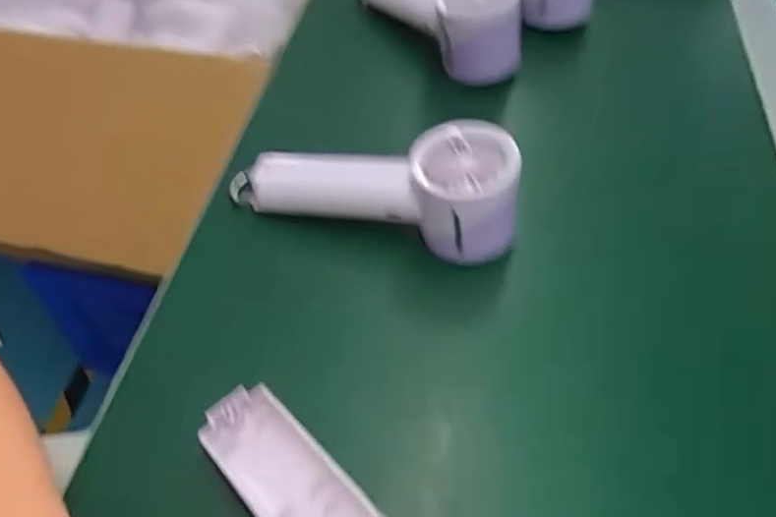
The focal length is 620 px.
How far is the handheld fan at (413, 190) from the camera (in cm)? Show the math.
Endpoints: (229, 192), (517, 192)
True size ≈ 18.9 cm
Apparent size = 517 - 229 = 288 px
Depth = focal length * true size / apparent size = 620 * 18.9 / 288 = 40.7 cm
